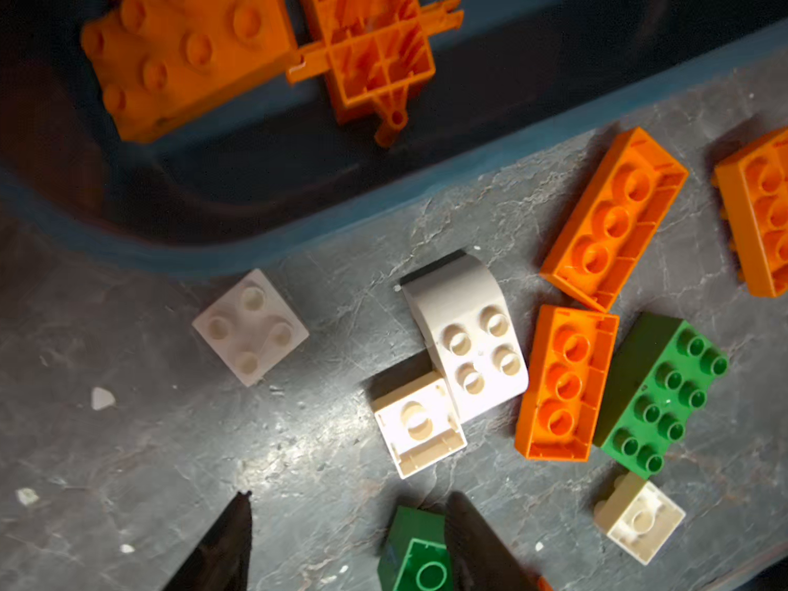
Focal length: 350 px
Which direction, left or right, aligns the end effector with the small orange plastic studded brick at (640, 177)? Right.
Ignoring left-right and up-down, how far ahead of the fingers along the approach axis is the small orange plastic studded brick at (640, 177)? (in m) 0.093 m.
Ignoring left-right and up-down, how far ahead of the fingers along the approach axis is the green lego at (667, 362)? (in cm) 6.4 cm.
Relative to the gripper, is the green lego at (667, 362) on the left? Nope.
